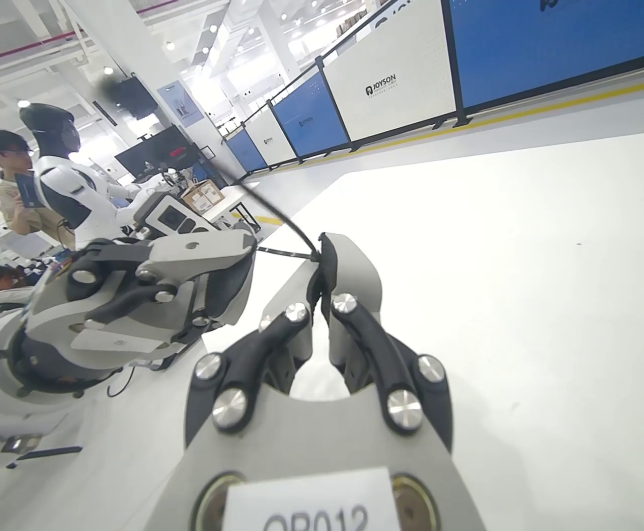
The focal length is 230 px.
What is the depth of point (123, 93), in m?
2.584
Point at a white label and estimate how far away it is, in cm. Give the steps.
Pixel: (356, 500)
Endpoints: (226, 499), (393, 499)
Apparent size = 393 - 226 = 167 px
True size ≈ 3.3 cm
Distance from the camera = focal length * true size / apparent size = 230 * 3.3 / 167 = 4.5 cm
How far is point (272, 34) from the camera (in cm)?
408.3
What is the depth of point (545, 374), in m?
0.170
